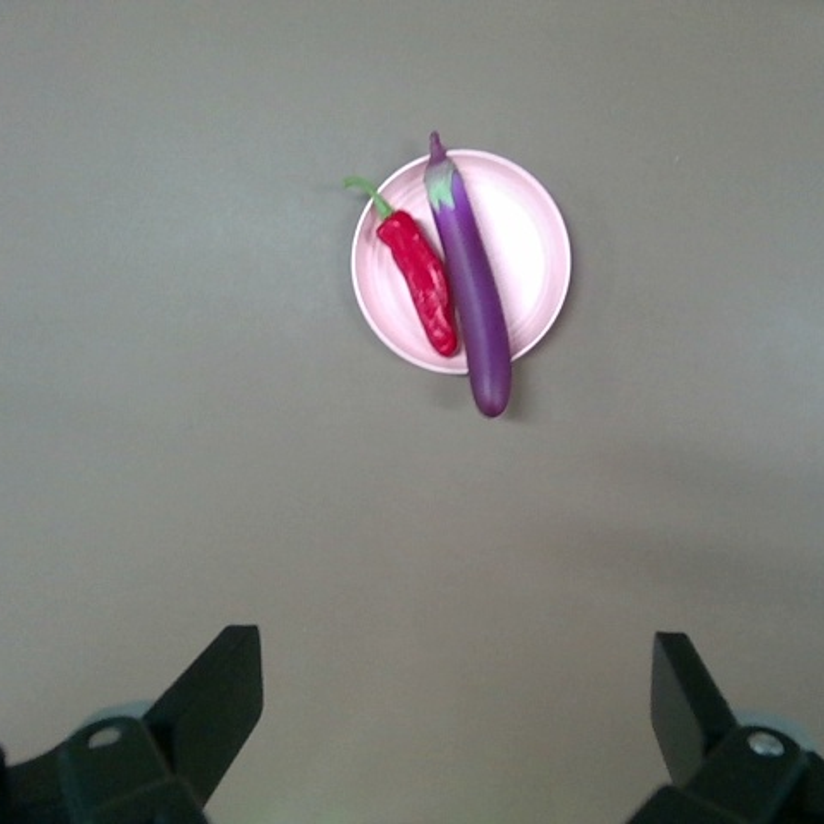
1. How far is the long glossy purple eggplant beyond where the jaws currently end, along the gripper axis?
421 mm
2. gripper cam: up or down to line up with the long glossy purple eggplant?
up
